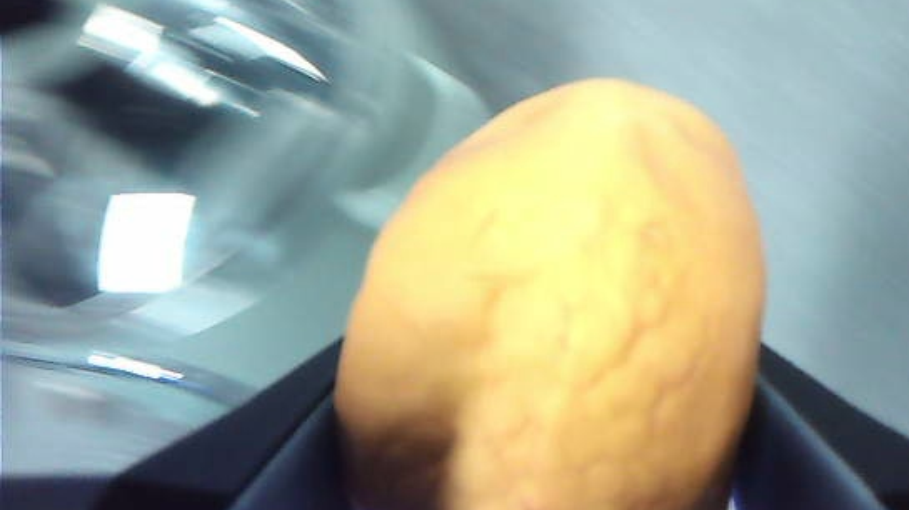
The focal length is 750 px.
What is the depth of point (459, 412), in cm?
9.4
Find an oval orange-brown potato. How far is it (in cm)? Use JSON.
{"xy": [546, 374], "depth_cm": 9.1}
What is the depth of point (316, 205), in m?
0.289
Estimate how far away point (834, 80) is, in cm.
41.6
